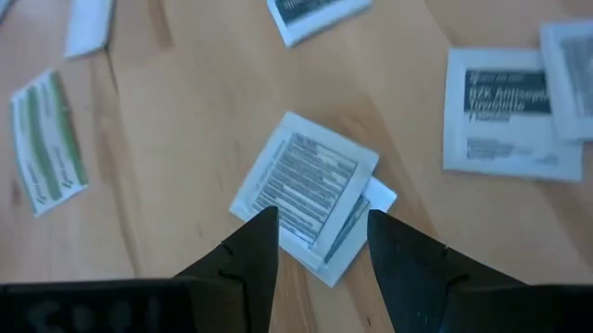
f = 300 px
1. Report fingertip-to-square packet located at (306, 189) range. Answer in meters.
The gap between the jaw tips and the square packet located at (306, 189) is about 0.030 m.
